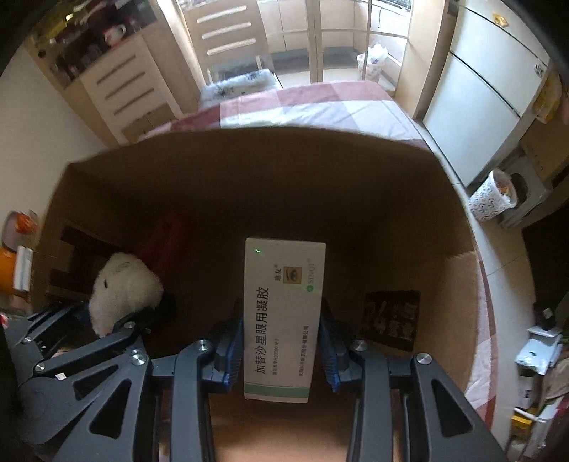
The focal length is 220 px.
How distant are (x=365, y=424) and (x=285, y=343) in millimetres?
60

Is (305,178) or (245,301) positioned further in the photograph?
(305,178)

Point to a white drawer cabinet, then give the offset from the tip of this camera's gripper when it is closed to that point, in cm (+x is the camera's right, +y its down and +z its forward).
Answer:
(128,91), offset (-71.2, -74.8, 47.9)

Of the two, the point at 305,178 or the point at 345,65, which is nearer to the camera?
the point at 305,178

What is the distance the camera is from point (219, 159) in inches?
4.77

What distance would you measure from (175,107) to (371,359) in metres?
1.090

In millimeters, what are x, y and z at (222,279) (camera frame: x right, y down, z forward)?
(-62, 35, 215)

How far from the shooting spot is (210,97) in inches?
29.19

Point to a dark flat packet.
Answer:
(388, 318)

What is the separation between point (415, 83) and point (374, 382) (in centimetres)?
163.6

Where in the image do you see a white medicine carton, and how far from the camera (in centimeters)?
(284,320), 9.8 centimeters

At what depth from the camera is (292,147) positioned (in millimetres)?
107

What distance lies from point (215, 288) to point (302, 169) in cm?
15.1

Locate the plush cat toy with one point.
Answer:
(122, 291)

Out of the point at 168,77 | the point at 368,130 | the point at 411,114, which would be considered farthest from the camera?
the point at 411,114

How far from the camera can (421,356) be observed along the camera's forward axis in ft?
0.209

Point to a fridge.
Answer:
(479,106)

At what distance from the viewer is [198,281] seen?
0.705ft

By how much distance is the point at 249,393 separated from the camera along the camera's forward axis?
100mm

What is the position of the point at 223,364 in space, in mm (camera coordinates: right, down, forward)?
(-21, 43, 69)

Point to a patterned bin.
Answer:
[492, 195]

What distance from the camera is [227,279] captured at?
0.215m

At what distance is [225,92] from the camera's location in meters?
0.751
